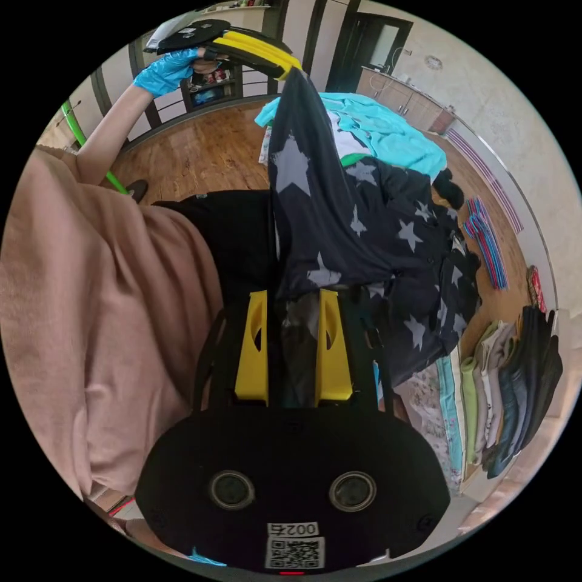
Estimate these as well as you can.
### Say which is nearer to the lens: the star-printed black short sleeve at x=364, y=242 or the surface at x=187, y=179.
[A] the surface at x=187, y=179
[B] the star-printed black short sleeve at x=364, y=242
[B] the star-printed black short sleeve at x=364, y=242

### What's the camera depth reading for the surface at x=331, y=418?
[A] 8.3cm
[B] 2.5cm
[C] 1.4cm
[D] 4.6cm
[D] 4.6cm

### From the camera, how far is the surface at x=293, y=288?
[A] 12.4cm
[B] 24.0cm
[B] 24.0cm

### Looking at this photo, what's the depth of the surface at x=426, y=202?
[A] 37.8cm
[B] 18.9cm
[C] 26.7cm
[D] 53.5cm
[A] 37.8cm

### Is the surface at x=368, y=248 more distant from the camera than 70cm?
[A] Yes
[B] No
[B] No

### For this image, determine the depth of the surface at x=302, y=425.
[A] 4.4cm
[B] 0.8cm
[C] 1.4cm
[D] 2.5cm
[A] 4.4cm

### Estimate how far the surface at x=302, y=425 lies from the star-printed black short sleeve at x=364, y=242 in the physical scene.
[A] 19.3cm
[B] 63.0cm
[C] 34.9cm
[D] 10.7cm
[C] 34.9cm

